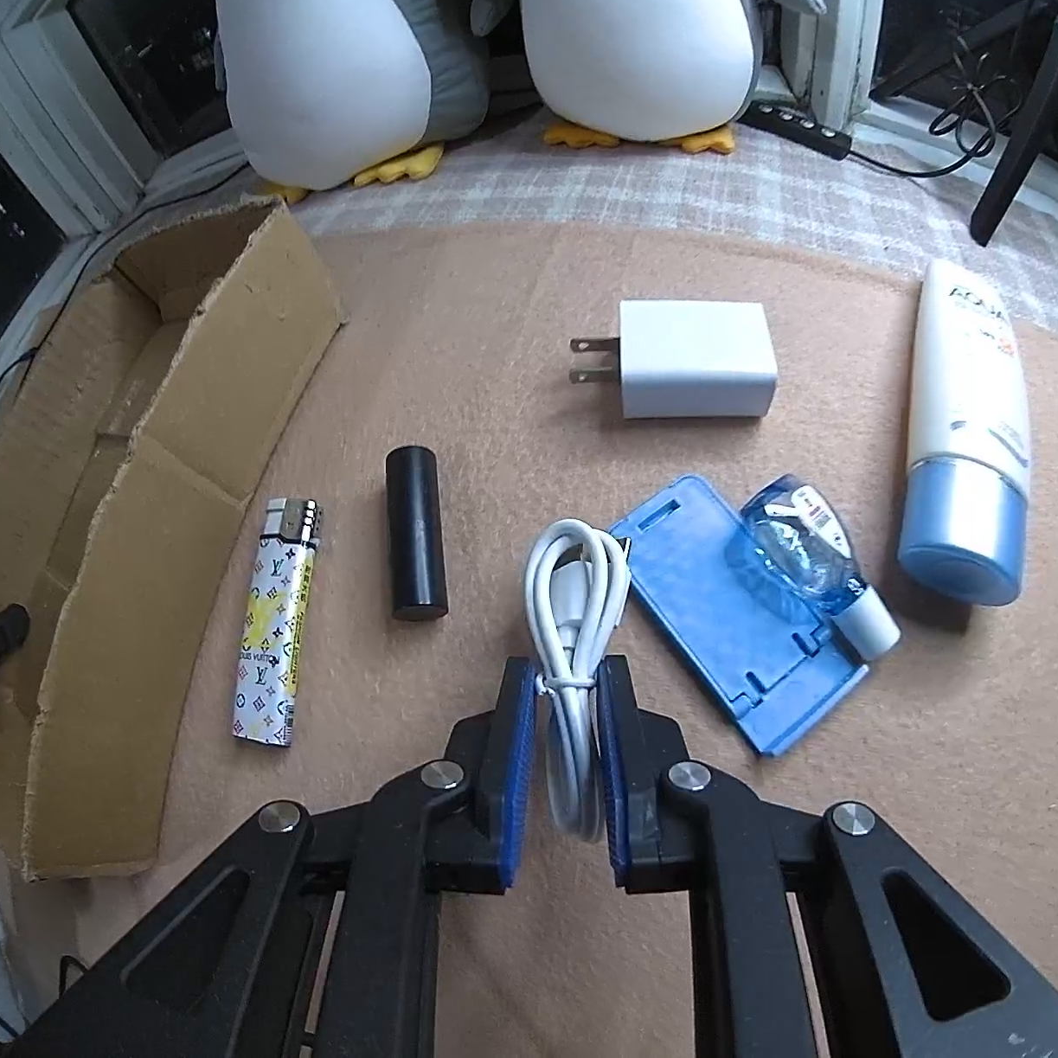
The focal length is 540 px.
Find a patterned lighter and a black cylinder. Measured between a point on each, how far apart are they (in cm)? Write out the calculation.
Patterned lighter: at (276, 620), depth ≈ 14.9 cm
Black cylinder: at (414, 531), depth ≈ 14.9 cm
Difference across the image ≈ 5.5 cm
Depth difference = 14.9 − 14.9 = 0.0 cm
Total distance = √(difference across the image² + depth difference²) = √(5.5² + 0.0²) = 5.5 cm
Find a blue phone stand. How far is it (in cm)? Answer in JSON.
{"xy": [735, 616], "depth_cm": 13.6}
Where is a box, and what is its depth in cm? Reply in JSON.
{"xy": [129, 487], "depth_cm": 11.5}
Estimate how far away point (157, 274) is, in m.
0.203
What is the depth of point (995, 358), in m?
0.129
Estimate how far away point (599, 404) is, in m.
0.172
